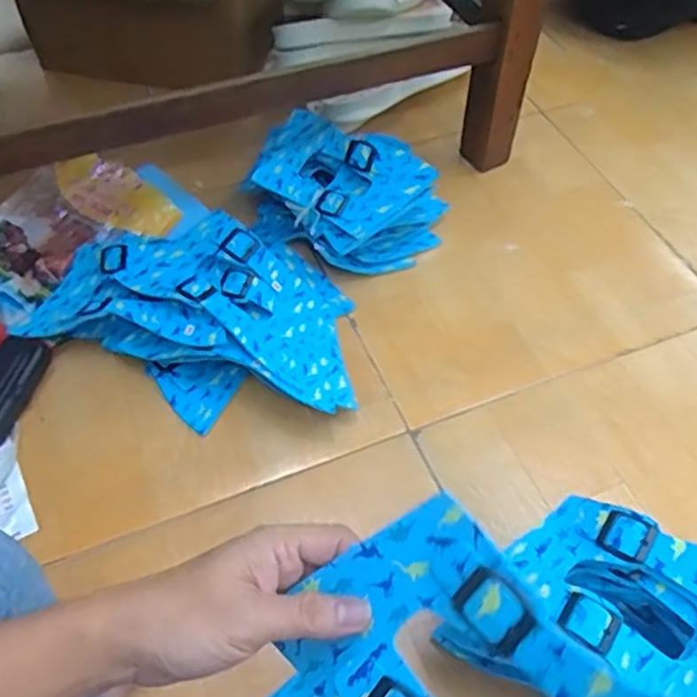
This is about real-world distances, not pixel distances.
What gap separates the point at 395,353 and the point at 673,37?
31.41 inches

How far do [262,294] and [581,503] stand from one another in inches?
13.94

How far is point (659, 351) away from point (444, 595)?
20.21 inches

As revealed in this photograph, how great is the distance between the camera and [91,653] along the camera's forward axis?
1.025 feet

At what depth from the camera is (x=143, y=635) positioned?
1.025 feet

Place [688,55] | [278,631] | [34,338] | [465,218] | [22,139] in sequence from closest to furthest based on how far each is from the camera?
1. [278,631]
2. [22,139]
3. [34,338]
4. [465,218]
5. [688,55]

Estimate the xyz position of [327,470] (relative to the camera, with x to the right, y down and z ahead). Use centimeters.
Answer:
(-1.9, 11.3, 64.2)

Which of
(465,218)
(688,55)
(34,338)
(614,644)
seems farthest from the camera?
(688,55)

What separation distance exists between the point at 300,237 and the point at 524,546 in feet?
1.49

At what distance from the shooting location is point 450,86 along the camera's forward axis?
38.55 inches

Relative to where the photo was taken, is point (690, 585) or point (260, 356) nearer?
point (690, 585)

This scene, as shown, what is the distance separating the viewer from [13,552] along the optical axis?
1.305ft

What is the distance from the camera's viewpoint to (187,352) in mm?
655

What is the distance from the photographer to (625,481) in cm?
64.7

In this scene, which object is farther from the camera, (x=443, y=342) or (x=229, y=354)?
(x=443, y=342)

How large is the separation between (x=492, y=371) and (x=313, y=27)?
0.51 meters

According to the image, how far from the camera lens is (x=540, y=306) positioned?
75.7 centimetres

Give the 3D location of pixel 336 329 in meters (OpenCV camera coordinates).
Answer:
(-0.013, -0.020, 0.729)

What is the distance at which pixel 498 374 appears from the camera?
0.70m

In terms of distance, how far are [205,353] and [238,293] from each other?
0.239 feet

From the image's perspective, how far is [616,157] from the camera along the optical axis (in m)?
0.93

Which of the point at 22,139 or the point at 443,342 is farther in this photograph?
the point at 443,342

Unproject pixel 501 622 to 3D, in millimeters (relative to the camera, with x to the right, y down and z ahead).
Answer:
(64, 116, 292)
